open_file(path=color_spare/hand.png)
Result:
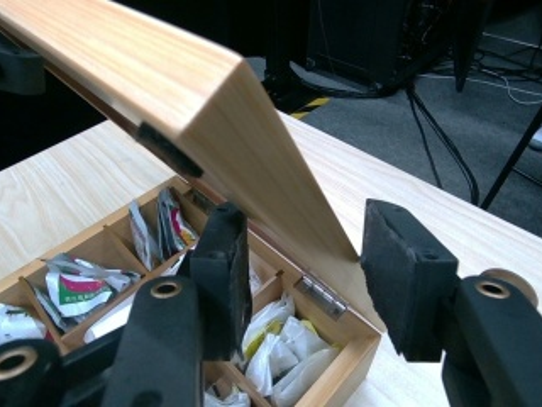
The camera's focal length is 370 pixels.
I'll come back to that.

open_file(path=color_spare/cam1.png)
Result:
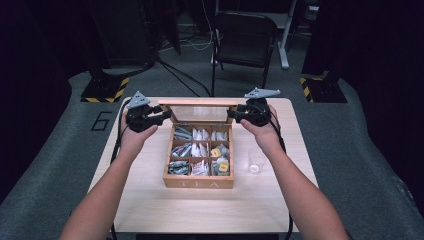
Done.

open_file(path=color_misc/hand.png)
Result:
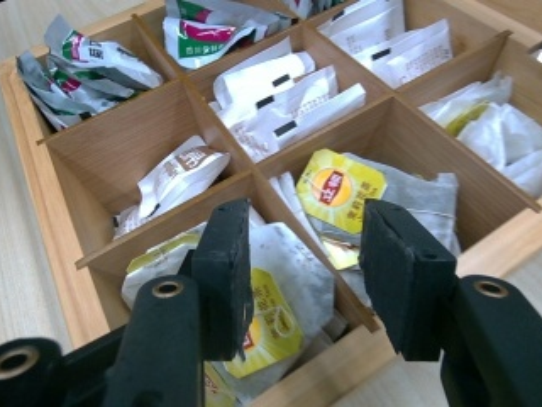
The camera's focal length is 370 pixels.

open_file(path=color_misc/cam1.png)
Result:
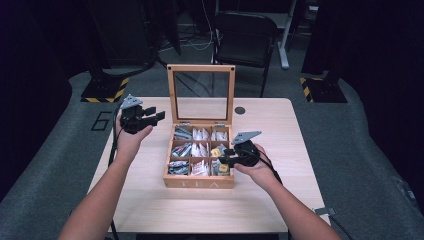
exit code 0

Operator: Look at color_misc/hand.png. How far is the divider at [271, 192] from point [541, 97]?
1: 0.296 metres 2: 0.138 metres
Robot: 2
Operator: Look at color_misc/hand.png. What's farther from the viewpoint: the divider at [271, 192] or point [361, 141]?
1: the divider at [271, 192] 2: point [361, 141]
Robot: 2
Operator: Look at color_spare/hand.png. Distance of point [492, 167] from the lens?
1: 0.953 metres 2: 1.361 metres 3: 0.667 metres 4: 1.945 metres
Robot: 2
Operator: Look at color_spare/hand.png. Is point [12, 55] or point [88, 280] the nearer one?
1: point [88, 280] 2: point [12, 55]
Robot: 2
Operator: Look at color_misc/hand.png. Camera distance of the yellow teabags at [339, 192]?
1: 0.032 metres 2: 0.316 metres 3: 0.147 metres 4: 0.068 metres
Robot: 3
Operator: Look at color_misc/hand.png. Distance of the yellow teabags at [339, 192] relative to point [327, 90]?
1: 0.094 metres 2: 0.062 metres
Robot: 2
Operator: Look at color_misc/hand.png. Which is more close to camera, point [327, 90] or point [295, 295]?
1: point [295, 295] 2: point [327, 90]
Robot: 1
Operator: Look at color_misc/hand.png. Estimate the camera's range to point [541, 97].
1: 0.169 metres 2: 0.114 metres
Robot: 1
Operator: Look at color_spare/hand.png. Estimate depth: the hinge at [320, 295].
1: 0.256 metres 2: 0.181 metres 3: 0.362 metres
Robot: 1
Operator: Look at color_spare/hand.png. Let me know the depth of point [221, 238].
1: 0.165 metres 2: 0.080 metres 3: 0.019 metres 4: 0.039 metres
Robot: 2
